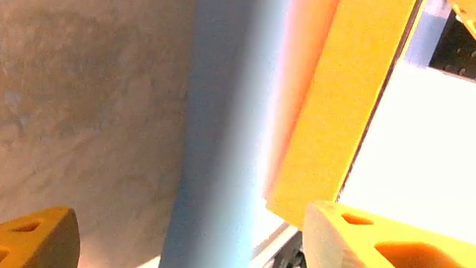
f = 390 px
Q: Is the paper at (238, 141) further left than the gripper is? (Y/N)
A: N
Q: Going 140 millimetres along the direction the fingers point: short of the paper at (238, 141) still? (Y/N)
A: N
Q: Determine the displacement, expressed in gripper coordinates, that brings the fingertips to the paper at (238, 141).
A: 25 millimetres right, then 38 millimetres down, then 87 millimetres forward
